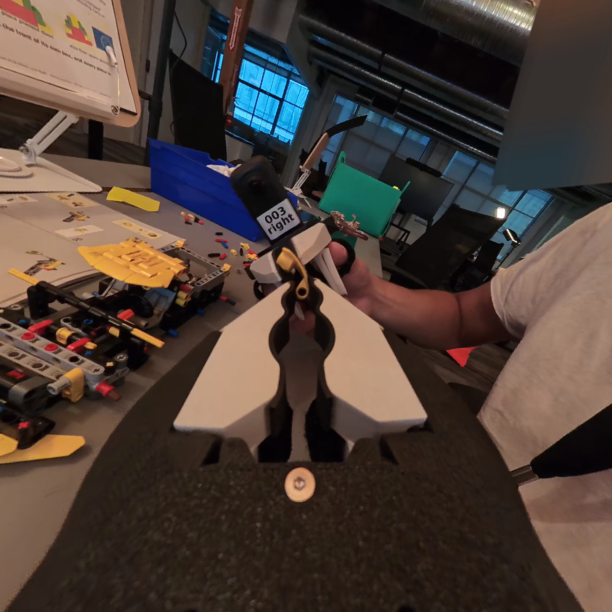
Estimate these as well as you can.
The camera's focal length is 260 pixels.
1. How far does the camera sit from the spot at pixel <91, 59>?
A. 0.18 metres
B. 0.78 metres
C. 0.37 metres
C
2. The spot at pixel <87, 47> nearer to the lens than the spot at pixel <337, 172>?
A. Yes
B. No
A
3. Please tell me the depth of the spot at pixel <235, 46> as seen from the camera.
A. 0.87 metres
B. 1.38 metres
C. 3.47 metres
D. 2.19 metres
C
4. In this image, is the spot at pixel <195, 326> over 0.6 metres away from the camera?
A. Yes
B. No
B
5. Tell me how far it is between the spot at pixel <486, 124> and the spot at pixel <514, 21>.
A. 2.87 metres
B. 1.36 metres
A
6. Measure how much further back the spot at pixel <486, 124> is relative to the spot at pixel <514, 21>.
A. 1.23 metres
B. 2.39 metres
B
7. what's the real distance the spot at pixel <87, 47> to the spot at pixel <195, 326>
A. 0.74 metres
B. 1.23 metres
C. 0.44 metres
C
